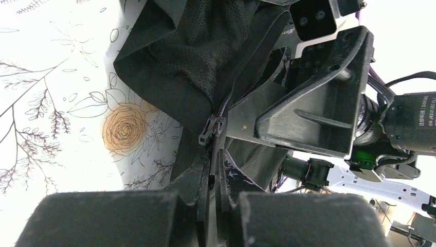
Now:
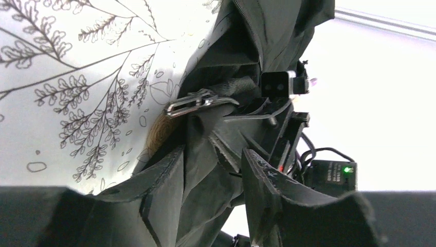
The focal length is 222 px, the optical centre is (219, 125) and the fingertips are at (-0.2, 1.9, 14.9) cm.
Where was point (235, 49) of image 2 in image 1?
[158, 15]
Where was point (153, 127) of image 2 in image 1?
[105, 134]
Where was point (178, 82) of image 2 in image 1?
[107, 86]
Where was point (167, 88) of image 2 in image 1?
[95, 99]
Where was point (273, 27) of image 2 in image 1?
out of view
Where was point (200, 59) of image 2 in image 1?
[122, 49]
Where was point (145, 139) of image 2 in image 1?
[104, 147]
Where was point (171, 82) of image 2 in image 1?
[97, 92]
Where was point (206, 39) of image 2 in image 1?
[117, 27]
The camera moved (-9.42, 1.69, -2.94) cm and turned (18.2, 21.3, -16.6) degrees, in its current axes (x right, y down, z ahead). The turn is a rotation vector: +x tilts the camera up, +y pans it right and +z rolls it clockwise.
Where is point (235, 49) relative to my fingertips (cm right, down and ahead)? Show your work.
In image 1: (158, 15)
Lens distortion: small
With the camera's turn undone = (158, 15) rotated by (-18.2, -21.3, 16.6) degrees = (97, 58)
Shift in x = 97 - 235 = -138 px
Pixels from centre = 97 - 219 = -122 px
Depth = (focal length * move right - pixels from centre * move ahead) / shift = (222 * (-9.42) - (-122) * (-2.94)) / (-138) = (-2091.24 - 358.68) / (-138) = -2449.92 / (-138) = 17.8 cm
Right of the camera = (x - centre x) * depth / focal length = (235 - 219) * 17.8 / 222 = 1.3 cm
Down from the camera = (y - centre y) * depth / focal length = (49 - 125) * 17.8 / 222 = -6.1 cm
Offset = (right, down, depth) - fingertips = (1.3, -6.1, 17.8) - (-0.2, 1.9, 14.9) = (1.5, -8.0, 2.9) cm
Would the fingertips close on that exact spot? no
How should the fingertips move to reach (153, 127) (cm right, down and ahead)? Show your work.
In image 1: (105, 134)
Lens distortion: small
With the camera's turn undone = (105, 134) rotated by (-18.2, -21.3, 16.6) degrees = (-50, 161)
Shift in x = -50 - 153 = -203 px
Pixels from centre = -50 - 219 = -269 px
Depth = (focal length * move right - pixels from centre * move ahead) / shift = (222 * (-9.42) - (-269) * (-2.94)) / (-203) = (-2091.24 - 790.86) / (-203) = -2882.1 / (-203) = 14.2 cm
Right of the camera = (x - centre x) * depth / focal length = (153 - 219) * 14.2 / 222 = -4.2 cm
Down from the camera = (y - centre y) * depth / focal length = (127 - 125) * 14.2 / 222 = 0.1 cm
Offset = (right, down, depth) - fingertips = (-4.2, 0.1, 14.2) - (-0.2, 1.9, 14.9) = (-4.0, -1.8, -0.7) cm
Would the fingertips close on that exact spot? maybe
